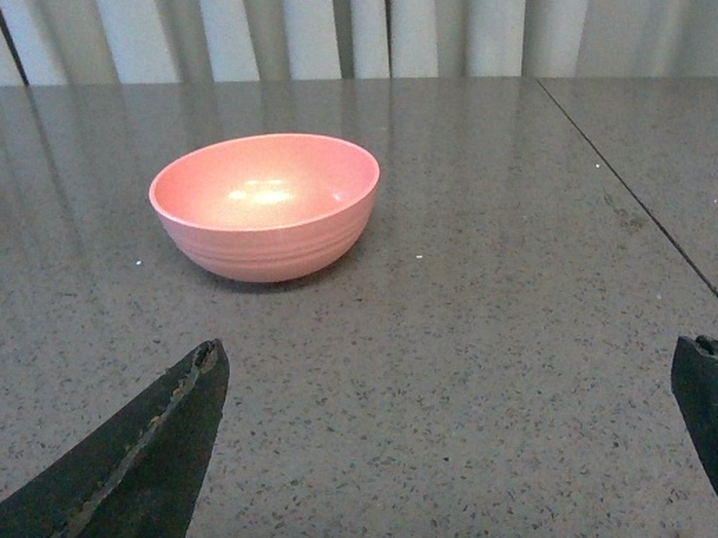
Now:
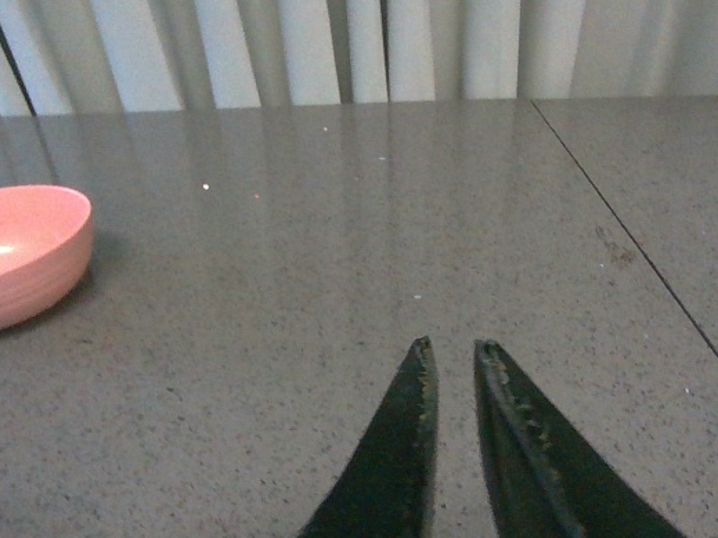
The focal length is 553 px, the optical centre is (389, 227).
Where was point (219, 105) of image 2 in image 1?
[217, 79]
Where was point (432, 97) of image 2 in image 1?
[434, 74]
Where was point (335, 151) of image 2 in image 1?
[335, 122]
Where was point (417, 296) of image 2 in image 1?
[418, 256]
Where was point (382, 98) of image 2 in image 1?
[384, 74]
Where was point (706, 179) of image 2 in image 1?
[716, 152]
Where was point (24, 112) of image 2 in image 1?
[17, 82]
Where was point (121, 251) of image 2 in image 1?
[110, 210]
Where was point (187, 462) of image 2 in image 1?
hidden
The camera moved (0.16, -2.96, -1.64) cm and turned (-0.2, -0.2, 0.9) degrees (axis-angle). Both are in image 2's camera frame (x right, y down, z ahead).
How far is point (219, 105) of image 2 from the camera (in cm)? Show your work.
Same point in image 1: (217, 79)
Lens distortion: small
Without the rotation = (217, 79) rotated by (0.2, 0.2, -0.9) degrees = (217, 80)
Disparity in y = 80 - 105 = -25 px
Pixels from centre = 80 - 227 = -147 px
Depth = (focal length · move down - pixels from centre · move ahead) / disparity = (553 · (-2.96) - (-147) · (-1.64)) / (-25) = (-1636.88 - 241.08) / (-25) = -1877.96 / (-25) = 75.1 cm
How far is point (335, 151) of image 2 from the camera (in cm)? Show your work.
Same point in image 1: (335, 122)
Lens distortion: small
Without the rotation = (335, 122) rotated by (0.2, 0.2, -0.9) degrees = (335, 121)
Disparity in y = 121 - 151 = -30 px
Pixels from centre = 121 - 227 = -106 px
Depth = (focal length · move down - pixels from centre · move ahead) / disparity = (553 · (-2.96) - (-106) · (-1.64)) / (-30) = (-1636.88 - 173.84) / (-30) = -1810.72 / (-30) = 60.4 cm
